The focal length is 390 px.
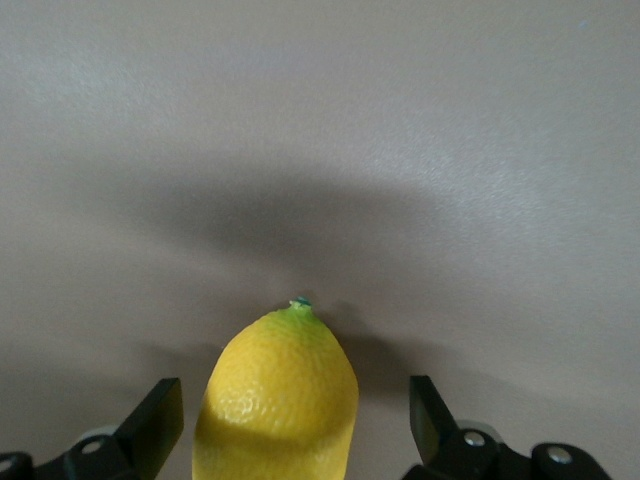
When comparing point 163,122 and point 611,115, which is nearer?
point 611,115

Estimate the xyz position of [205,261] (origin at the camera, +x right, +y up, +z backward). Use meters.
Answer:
(-0.054, -0.009, -0.177)

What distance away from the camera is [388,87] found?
0.518ft

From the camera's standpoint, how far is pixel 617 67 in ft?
0.478

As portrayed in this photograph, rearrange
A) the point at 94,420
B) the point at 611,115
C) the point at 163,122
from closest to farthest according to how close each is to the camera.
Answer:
the point at 611,115, the point at 163,122, the point at 94,420

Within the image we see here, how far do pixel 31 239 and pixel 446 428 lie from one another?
0.666 feet

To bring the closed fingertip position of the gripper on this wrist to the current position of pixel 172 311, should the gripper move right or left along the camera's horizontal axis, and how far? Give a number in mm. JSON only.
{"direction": "left", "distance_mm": 60}

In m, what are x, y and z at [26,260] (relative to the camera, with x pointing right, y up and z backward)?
(-0.147, -0.009, -0.190)

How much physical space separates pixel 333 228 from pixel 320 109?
51mm

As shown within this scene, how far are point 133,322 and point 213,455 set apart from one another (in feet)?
0.276

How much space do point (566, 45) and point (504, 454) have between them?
147 mm

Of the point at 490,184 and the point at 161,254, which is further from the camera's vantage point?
the point at 161,254

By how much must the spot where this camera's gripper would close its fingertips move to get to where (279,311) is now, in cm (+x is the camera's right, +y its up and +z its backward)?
(-0.8, 2.9, -0.4)

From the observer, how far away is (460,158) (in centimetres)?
15.7

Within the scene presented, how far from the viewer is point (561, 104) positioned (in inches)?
5.90

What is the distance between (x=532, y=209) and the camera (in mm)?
156

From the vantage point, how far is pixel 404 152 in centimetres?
16.0

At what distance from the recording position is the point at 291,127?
6.50 inches

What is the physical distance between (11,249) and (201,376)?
0.375ft

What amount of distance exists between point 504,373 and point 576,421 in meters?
0.036

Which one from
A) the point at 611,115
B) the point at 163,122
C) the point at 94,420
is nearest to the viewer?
the point at 611,115

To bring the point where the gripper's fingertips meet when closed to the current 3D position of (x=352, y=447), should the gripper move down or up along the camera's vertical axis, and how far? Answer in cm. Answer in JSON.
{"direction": "down", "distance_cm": 3.6}

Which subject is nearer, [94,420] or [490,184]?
[490,184]

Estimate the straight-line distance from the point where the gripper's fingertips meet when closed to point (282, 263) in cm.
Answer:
5.1

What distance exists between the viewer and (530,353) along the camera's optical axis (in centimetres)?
16.2

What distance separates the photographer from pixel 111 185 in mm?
180

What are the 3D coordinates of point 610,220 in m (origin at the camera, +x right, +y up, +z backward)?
(0.114, 0.008, -0.152)
